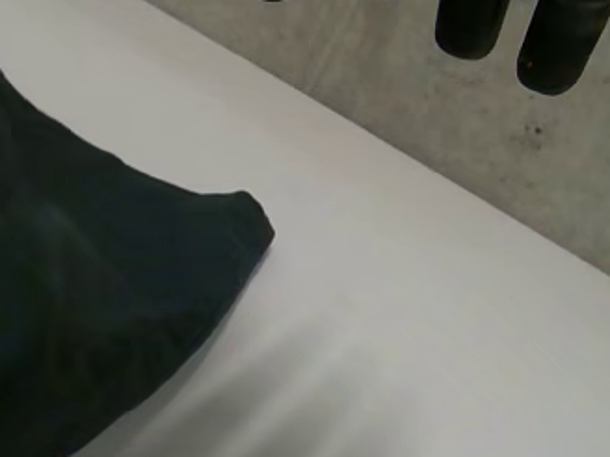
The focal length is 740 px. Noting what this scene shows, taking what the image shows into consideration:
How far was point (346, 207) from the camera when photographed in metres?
0.50

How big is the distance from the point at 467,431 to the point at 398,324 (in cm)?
7.6

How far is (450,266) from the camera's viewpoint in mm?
497

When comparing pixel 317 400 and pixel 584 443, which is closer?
pixel 317 400

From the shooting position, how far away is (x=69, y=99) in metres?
0.45

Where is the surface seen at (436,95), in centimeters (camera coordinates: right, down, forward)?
(12.0, -12.2, 69.3)

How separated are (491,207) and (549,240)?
0.06 meters

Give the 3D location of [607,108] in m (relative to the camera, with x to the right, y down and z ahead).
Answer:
(0.252, -0.100, 0.639)

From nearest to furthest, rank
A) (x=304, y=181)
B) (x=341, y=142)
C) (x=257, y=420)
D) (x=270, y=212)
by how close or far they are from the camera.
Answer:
(x=257, y=420)
(x=270, y=212)
(x=304, y=181)
(x=341, y=142)

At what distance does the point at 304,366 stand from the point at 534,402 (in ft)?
0.46

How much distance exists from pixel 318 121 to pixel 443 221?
16.3 centimetres

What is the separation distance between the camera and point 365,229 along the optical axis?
0.48m

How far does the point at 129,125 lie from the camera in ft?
1.50

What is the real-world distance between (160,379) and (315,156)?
33.6cm

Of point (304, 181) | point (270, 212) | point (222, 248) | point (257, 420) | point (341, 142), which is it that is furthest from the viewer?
point (341, 142)

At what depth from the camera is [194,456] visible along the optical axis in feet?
0.78

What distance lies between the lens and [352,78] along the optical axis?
722 mm

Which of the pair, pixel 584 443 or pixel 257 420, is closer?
pixel 257 420

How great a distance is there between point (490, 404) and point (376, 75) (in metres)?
0.42

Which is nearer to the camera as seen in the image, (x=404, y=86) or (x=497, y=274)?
(x=497, y=274)

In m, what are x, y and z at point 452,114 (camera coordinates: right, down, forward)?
(0.134, -0.105, 0.691)

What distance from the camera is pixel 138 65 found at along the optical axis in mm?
573

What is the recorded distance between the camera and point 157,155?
435 millimetres
